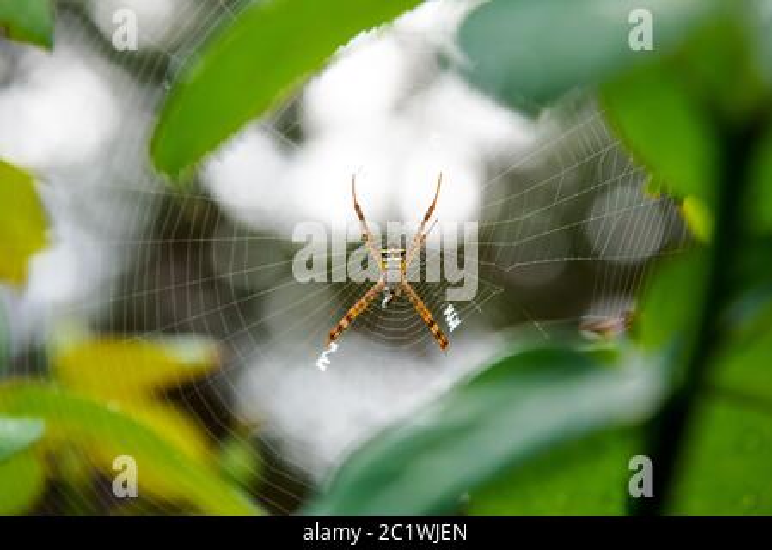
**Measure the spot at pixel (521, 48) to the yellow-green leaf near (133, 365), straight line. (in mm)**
209

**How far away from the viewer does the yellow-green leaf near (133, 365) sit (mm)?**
371

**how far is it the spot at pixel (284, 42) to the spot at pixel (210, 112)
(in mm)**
16

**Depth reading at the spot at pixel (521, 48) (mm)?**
192

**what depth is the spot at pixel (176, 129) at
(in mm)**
206

